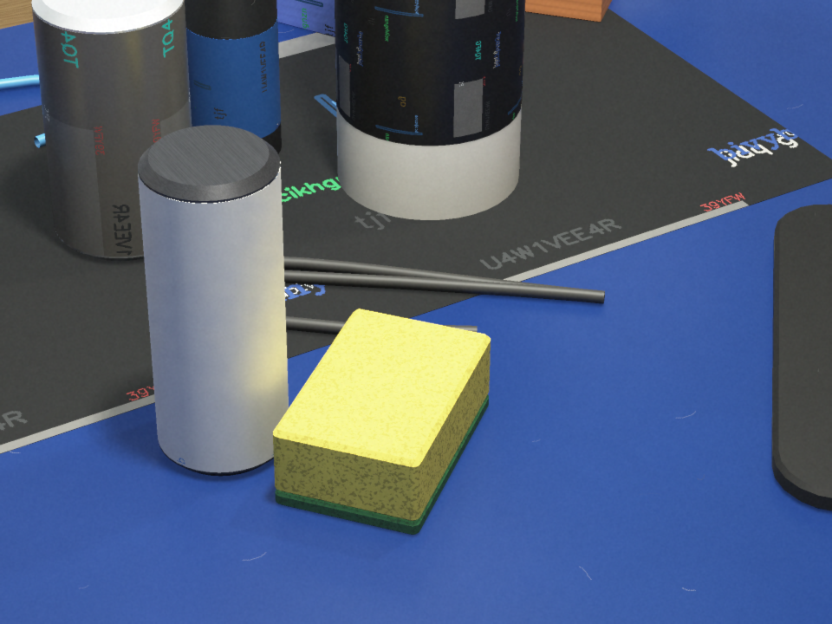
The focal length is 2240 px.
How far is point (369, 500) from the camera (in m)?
0.856
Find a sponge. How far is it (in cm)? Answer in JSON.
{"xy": [382, 421], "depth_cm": 86.0}
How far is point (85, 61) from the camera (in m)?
0.958
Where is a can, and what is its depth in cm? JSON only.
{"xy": [215, 296], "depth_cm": 83.6}
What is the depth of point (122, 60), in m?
0.958
